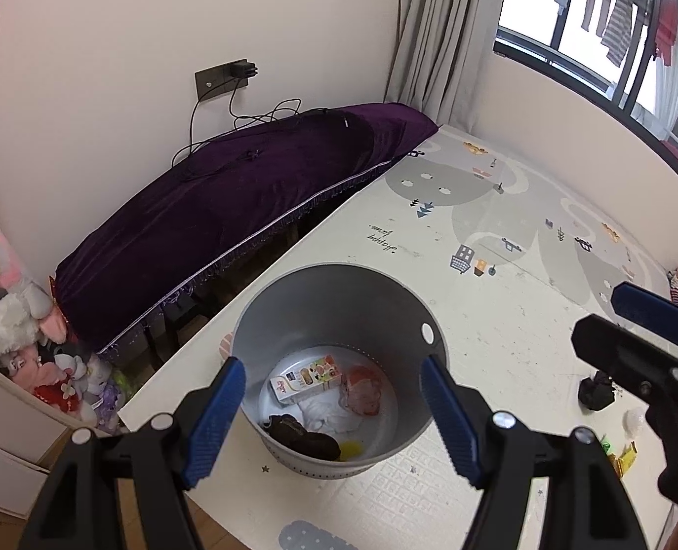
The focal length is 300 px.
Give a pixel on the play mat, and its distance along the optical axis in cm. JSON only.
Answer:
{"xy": [502, 338], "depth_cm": 61.4}

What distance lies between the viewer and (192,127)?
0.671m

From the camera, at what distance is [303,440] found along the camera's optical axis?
40.1 cm

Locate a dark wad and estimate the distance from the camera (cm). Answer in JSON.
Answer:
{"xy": [303, 437], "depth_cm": 40.5}

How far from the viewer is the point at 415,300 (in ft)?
1.074

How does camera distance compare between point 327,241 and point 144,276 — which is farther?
point 327,241

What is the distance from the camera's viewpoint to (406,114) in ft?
3.760

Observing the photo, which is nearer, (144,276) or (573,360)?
(144,276)

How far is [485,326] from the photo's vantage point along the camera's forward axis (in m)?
0.629

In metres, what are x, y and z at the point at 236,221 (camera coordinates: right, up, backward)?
(-0.229, 0.120, -0.644)

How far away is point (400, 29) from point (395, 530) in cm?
177.3

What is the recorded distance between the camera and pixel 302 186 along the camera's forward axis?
0.765 metres

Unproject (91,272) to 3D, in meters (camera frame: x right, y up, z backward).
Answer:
(-0.525, 0.010, -0.485)

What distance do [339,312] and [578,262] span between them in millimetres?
914

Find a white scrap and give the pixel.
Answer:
(633,419)

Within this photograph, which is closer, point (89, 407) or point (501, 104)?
point (89, 407)

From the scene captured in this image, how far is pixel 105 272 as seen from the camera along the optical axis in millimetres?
491

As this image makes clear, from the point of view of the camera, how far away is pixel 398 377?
1.482ft

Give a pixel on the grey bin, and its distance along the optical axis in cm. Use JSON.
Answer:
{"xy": [280, 303], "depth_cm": 35.9}

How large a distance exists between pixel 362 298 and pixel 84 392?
71.3cm

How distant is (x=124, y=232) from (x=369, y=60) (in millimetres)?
1179

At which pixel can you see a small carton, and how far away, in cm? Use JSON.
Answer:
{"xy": [306, 379], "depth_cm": 49.4}
